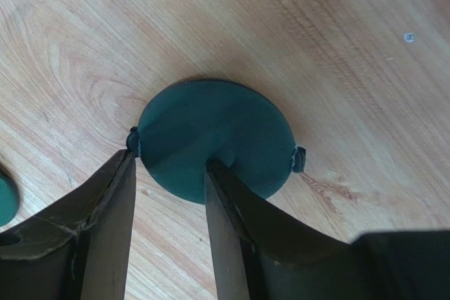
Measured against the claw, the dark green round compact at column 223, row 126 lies right.
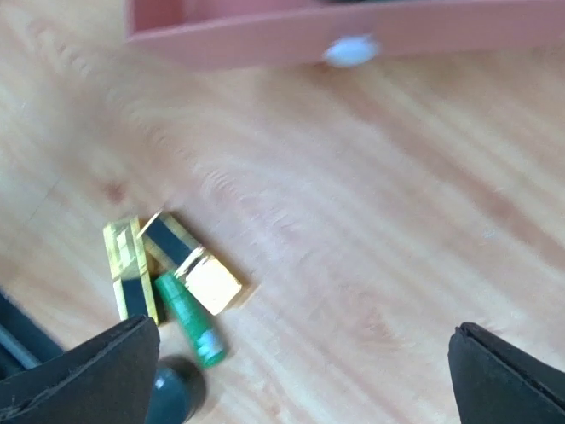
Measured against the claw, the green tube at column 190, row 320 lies left.
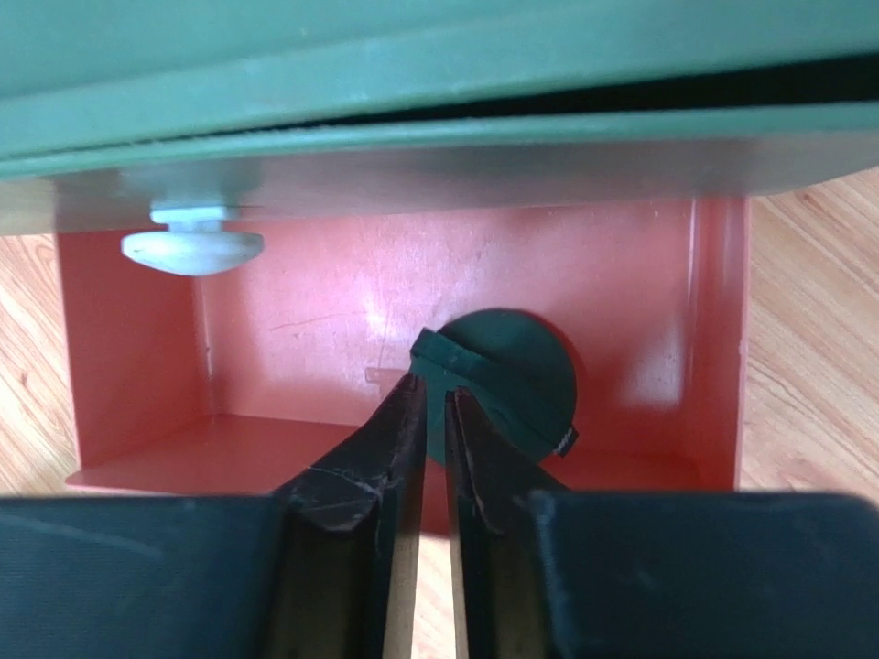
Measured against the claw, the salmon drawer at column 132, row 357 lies left.
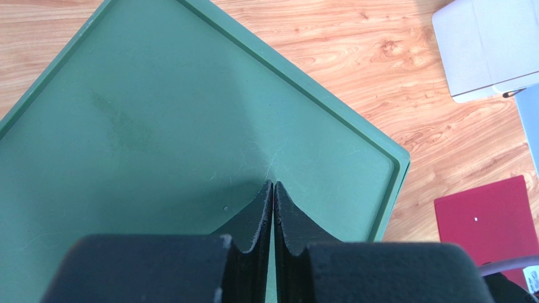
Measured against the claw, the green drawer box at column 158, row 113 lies left.
